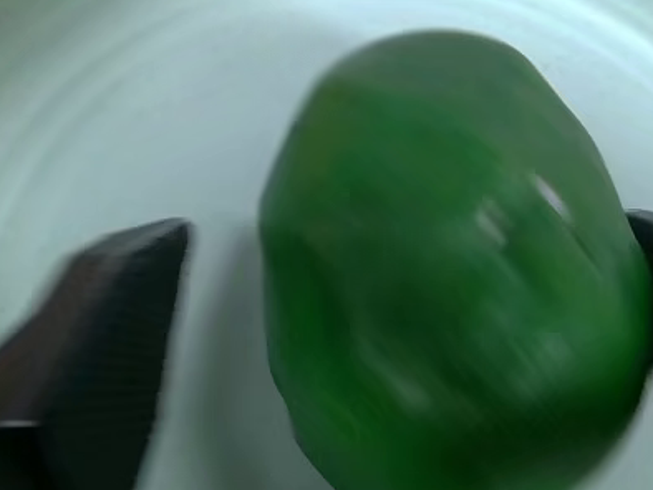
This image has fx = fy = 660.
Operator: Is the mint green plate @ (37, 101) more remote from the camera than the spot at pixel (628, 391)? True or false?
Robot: True
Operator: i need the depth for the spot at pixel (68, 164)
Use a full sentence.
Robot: The distance from the camera to the spot at pixel (68, 164) is 124 mm.
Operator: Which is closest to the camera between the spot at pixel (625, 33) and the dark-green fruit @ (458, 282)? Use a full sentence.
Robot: In the depth comparison of the spot at pixel (625, 33) and the dark-green fruit @ (458, 282), the closer one is the dark-green fruit @ (458, 282).
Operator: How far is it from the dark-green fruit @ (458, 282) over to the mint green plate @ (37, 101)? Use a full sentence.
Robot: As the crow flies, the dark-green fruit @ (458, 282) to the mint green plate @ (37, 101) is 93 mm.
